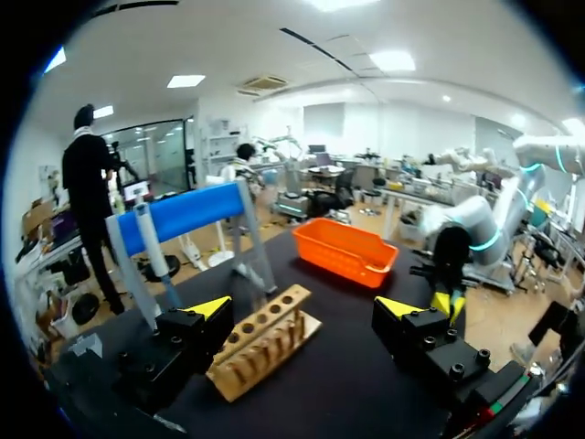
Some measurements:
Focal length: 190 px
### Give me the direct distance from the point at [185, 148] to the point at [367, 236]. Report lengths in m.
About 6.00 meters.

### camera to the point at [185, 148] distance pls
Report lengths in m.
About 4.66 meters.

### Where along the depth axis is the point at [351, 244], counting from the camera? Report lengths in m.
About 0.61 meters.

